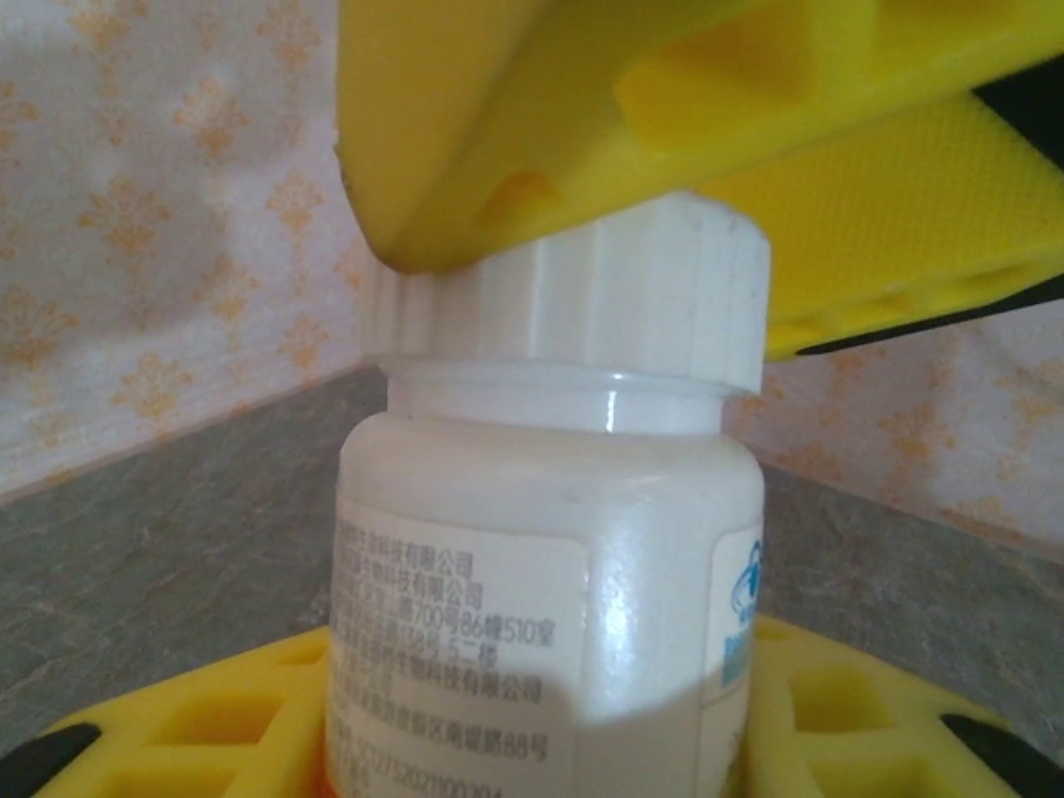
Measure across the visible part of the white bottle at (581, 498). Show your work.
Actual size ≈ 4.1 cm
Opposite edges: (339, 489), (761, 505)
Apparent size = sqrt((761 - 339)^2 + (505 - 489)^2) = 422 px
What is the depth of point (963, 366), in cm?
52.6
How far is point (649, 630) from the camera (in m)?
0.055
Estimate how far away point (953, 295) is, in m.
0.083
